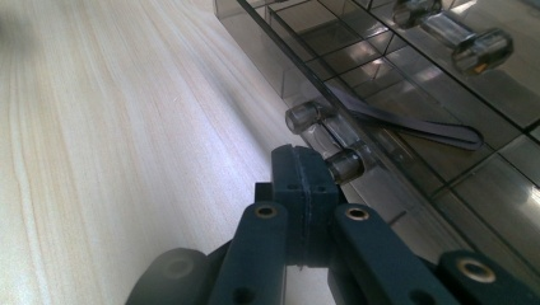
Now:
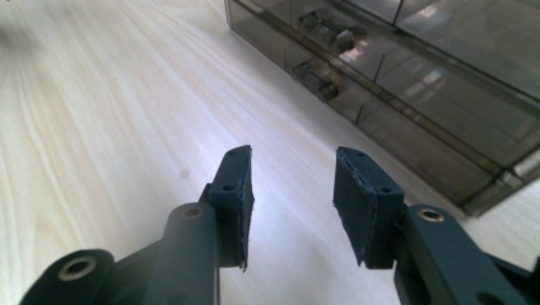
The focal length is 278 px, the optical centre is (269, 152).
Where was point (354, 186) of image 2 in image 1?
on the gripper
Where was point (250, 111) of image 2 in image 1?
hidden
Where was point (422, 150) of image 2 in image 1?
hidden
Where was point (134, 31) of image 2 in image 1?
[153, 36]
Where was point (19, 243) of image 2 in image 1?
out of view
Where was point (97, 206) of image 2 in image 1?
[79, 282]
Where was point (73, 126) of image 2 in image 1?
[66, 159]
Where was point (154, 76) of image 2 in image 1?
[170, 102]
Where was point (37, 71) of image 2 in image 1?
[35, 77]
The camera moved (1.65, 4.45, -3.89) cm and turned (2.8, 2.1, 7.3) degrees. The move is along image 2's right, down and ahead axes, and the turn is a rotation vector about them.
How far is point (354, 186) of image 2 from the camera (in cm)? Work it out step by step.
In image 1: it moves with the camera, so can't triangulate
Depth by eye ≈ 8.1 cm
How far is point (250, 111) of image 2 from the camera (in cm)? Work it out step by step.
In image 1: hidden, so can't triangulate
Depth by eye ≈ 19.2 cm
